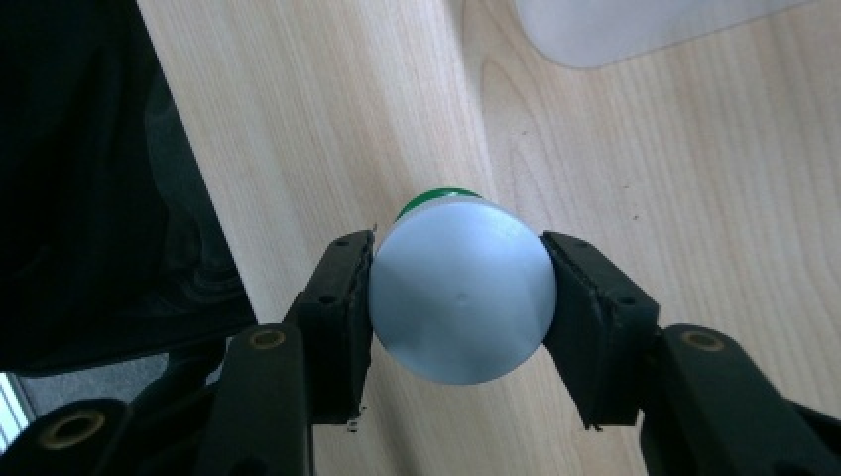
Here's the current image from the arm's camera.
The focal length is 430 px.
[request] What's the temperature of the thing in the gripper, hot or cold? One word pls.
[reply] Unknown
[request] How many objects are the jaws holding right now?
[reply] The jaws are holding one object.
[request] Before I do anything, I need to know how wide the can at 461,298 is. Answer in a sentence.
[reply] To grasp the can at 461,298, the gripper must open about 1.5 inches.
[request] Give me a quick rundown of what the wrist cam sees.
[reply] The black gripper jaws are closed on an object with a round, silvery-grey top and a bit of green showing behind it. Below is a light wood-grain surface, with part of a pale, round-cornered item at the top edge. Dark fabric fills much of the left side.
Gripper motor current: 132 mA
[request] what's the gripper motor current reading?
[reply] It's 132 mA.
